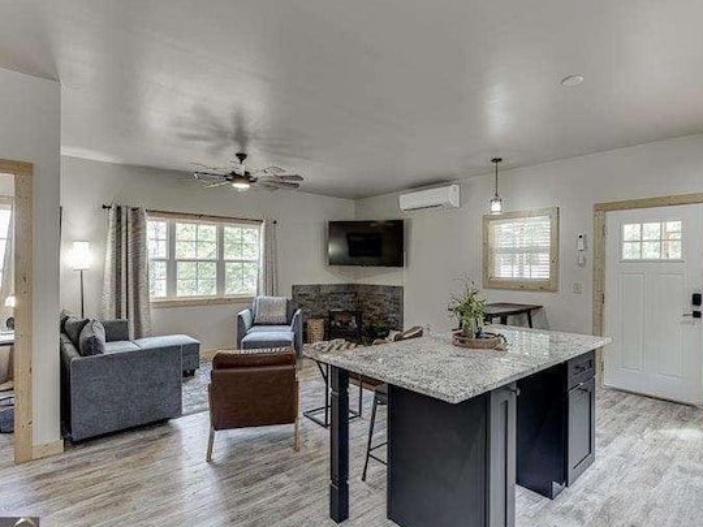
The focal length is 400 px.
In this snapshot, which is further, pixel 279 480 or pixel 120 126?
pixel 120 126

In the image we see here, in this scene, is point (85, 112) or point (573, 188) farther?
point (573, 188)

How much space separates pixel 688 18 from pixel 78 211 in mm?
6073

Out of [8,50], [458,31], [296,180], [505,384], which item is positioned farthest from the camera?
[296,180]

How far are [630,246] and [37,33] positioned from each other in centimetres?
522

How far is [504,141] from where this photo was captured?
4123 millimetres

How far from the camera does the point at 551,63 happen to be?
98.5 inches

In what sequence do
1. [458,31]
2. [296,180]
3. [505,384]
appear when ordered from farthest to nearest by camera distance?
[296,180]
[458,31]
[505,384]

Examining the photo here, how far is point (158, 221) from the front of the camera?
5877 millimetres

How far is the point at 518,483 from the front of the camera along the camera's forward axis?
2.50 meters

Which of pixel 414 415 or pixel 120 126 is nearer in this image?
pixel 414 415

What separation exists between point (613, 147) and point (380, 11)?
3.48 m

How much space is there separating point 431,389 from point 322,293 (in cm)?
586

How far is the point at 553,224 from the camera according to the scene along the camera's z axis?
15.8ft

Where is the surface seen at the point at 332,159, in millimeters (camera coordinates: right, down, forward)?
(-222, -1296, 5014)

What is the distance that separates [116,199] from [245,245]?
1.89m

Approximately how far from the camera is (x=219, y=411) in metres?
2.94

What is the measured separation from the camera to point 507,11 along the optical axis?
2003 mm

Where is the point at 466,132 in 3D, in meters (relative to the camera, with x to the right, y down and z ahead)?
(1.14, -1.29, 3.88)

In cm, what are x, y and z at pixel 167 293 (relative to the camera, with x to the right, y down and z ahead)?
(-263, 43, 592)

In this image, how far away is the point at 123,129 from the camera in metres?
4.01

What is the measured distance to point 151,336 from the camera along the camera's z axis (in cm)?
555

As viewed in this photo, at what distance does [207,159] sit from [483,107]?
3.40m
